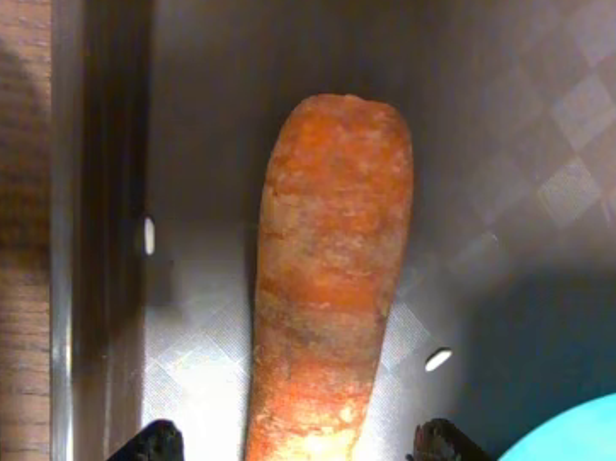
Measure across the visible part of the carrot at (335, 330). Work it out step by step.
Actual size ≈ 2.3 cm
Edges: (254, 323), (382, 334)
Size in pixels = √((382 − 254)² + (334 − 323)²) = 128 px
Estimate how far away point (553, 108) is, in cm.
11.8
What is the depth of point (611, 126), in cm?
12.0
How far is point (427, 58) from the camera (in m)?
0.113
